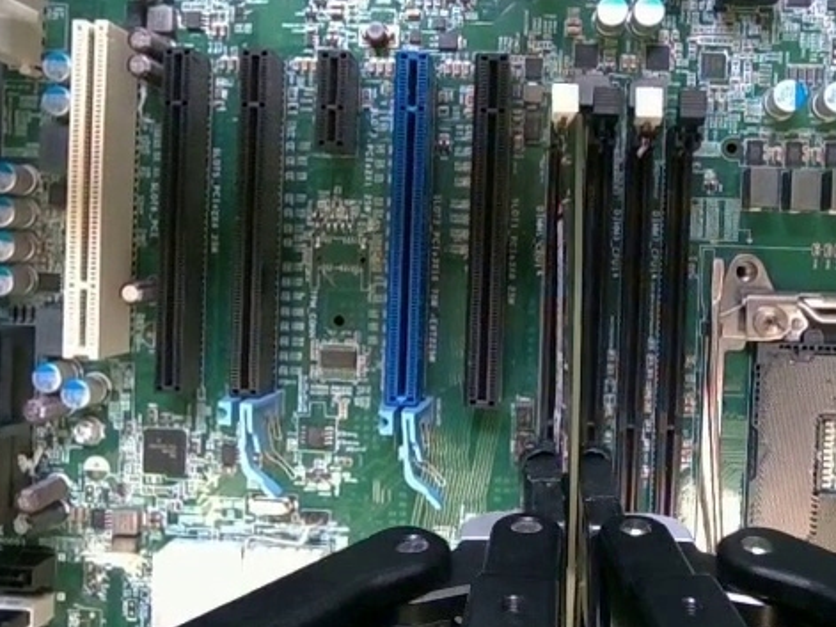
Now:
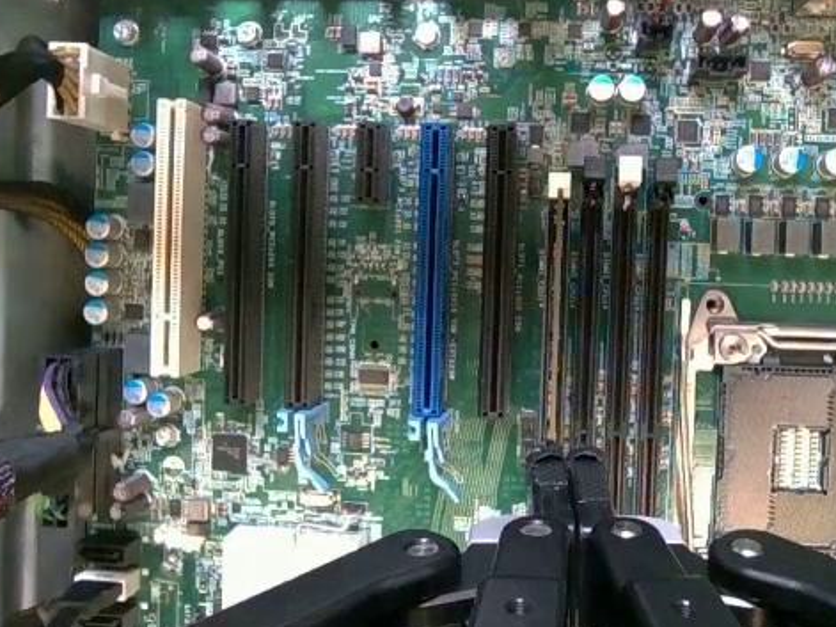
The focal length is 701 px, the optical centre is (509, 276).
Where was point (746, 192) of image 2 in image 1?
[782, 138]
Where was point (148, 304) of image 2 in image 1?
[63, 271]
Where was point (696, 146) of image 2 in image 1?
[723, 83]
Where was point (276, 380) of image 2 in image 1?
[220, 364]
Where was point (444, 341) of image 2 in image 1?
[423, 316]
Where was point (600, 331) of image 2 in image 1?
[610, 303]
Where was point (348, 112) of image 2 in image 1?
[309, 43]
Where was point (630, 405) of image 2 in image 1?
[646, 392]
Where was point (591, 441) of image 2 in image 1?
[600, 435]
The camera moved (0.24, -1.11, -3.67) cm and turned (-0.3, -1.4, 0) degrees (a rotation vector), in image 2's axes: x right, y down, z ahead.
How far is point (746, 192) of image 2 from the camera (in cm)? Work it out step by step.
Same point in image 1: (782, 138)
Lens distortion: small
With the camera's turn undone = (782, 138) rotated by (0.3, 1.4, 0) degrees = (802, 133)
Shift in y = 133 - 192 = -59 px
Pixels from centre = 133 - 276 = -143 px
Depth = (focal length * move down - pixels from centre * move ahead) / shift = (701 * (-1.11) - (-143) * (-3.67)) / (-59) = (-778.11 - 524.81) / (-59) = -1302.92 / (-59) = 22.1 cm
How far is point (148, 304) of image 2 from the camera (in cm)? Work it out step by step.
Same point in image 1: (63, 271)
Lens distortion: small
With the camera's turn undone = (63, 271) rotated by (0.3, 1.4, 0) degrees = (87, 267)
Shift in x = 87 - 148 = -61 px
Pixels from centre = 87 - 509 = -422 px
Depth = (focal length * move right - pixels from centre * move ahead) / shift = (701 * 0.24 - (-422) * (-3.67)) / (-61) = (168.24 - 1548.74) / (-61) = -1380.5 / (-61) = 22.6 cm
